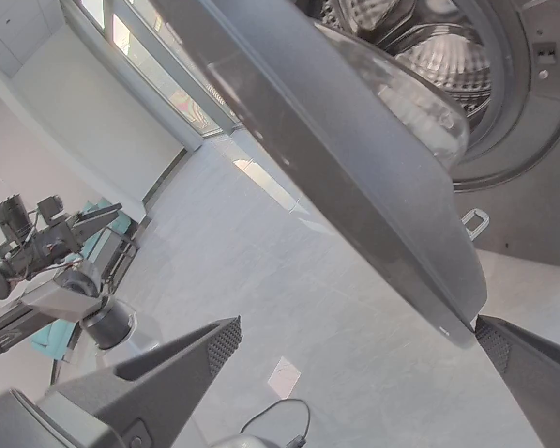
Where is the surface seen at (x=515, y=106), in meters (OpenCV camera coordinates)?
(0.228, -0.116, 0.161)

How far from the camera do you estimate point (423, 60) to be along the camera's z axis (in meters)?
0.43

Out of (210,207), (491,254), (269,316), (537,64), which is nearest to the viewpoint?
(537,64)

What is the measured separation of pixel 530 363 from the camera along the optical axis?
48 millimetres

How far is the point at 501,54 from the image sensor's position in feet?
0.43

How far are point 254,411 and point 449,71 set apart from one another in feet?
3.37

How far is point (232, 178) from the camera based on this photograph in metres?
1.86

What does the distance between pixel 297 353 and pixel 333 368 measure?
0.425 ft

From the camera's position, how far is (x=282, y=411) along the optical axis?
611 millimetres

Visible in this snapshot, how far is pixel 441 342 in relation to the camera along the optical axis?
435 millimetres

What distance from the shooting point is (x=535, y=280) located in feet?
1.11

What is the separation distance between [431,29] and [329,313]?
2.434ft

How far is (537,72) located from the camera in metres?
0.12

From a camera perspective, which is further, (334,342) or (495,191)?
(334,342)

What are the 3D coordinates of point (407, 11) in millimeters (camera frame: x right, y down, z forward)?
(235, -435, 358)

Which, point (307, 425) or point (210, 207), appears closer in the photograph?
point (307, 425)

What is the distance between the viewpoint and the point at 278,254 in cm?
98.4

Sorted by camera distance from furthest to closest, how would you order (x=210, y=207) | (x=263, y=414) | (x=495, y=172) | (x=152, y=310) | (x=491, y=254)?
(x=210, y=207), (x=152, y=310), (x=263, y=414), (x=491, y=254), (x=495, y=172)

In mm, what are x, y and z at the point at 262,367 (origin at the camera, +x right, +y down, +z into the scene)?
(-72, 439, 742)

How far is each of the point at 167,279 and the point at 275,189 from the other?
0.94 meters

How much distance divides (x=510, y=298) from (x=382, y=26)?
26.27 inches

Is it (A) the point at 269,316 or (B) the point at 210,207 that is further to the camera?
(B) the point at 210,207

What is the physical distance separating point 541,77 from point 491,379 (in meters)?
0.51
